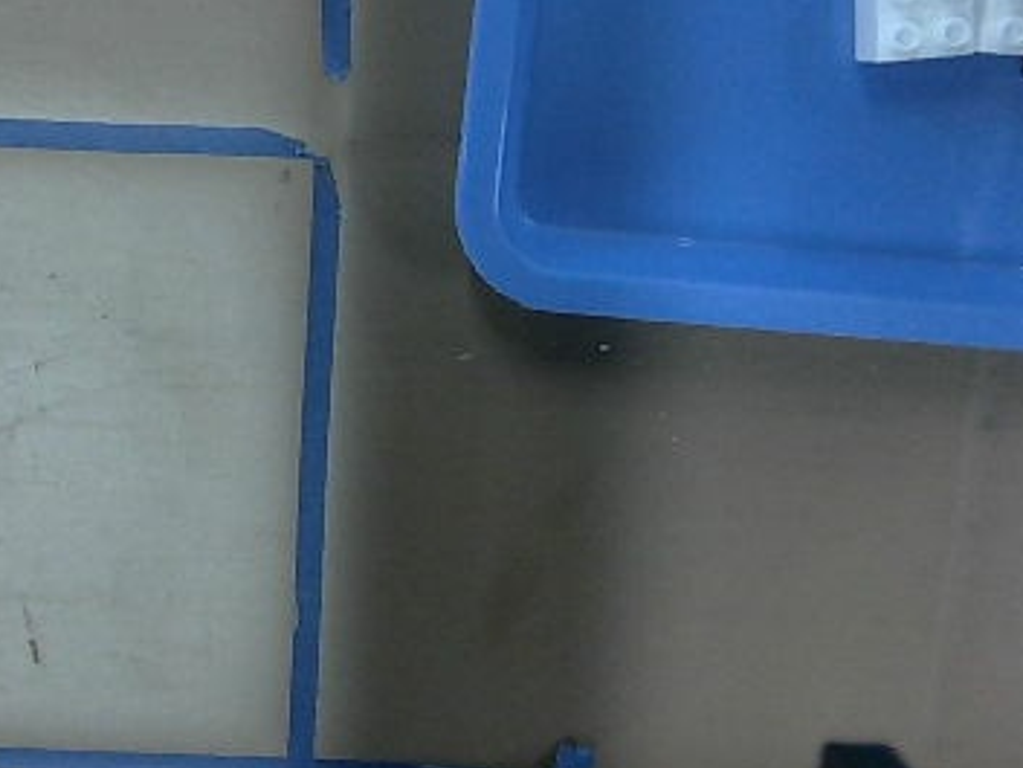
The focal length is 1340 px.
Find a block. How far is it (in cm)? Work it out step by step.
Location: (911, 4)
Opposite edges: (857, 12), (973, 8)
Apparent span = sqrt((973 - 857)^2 + (12 - 8)^2) = 116 px
Actual span: about 3.6 cm
Distance = focal length * actual span / apparent span = 1340 * 3.6 / 116 = 41.6 cm
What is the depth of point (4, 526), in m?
0.497
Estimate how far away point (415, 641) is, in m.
0.505
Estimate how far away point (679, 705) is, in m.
0.509
